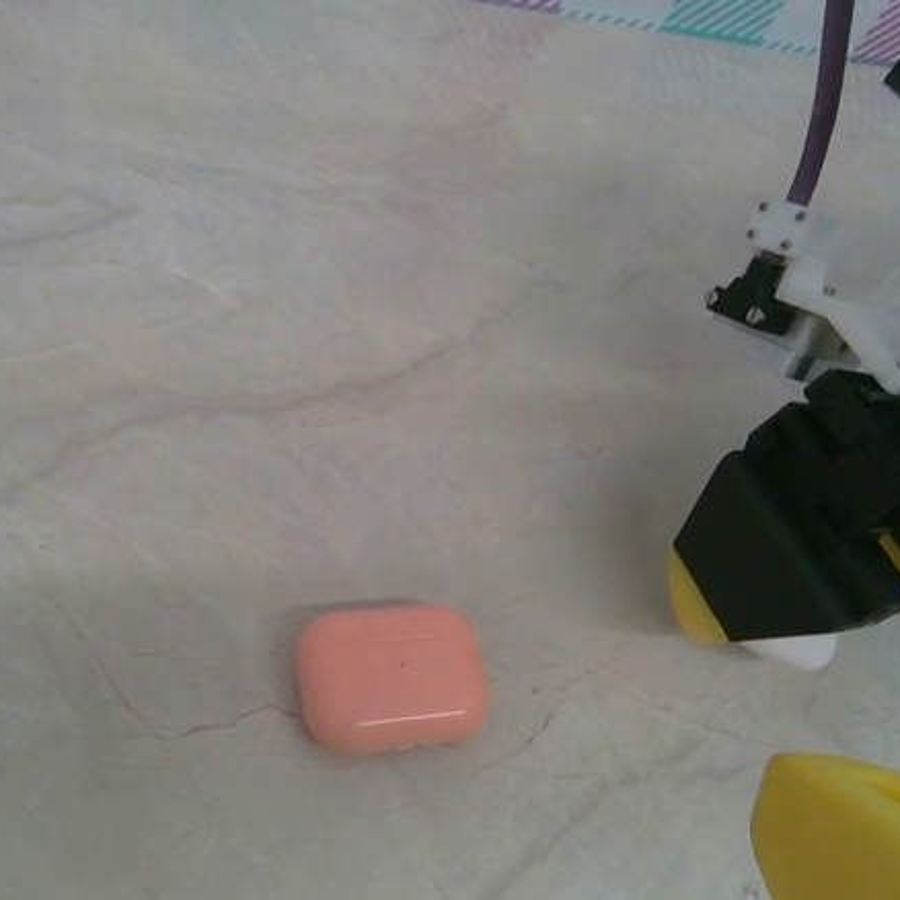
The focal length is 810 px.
The span of the coral-pink charging case at <393, 679> from edge to edge is two inches.
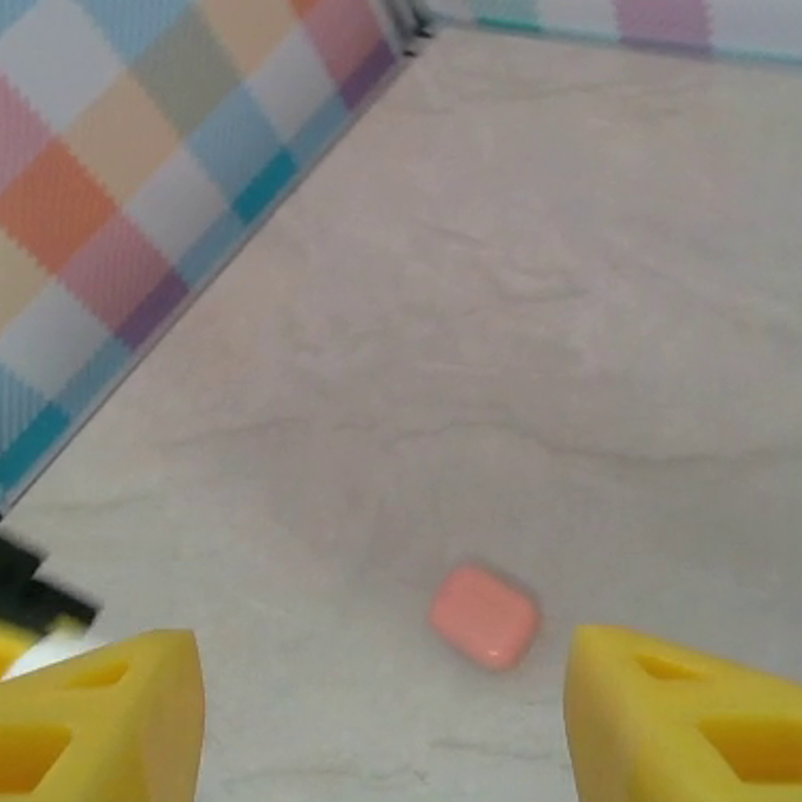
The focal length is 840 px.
The span of the small coral-pink case at <485, 615> from edge to edge is two inches.
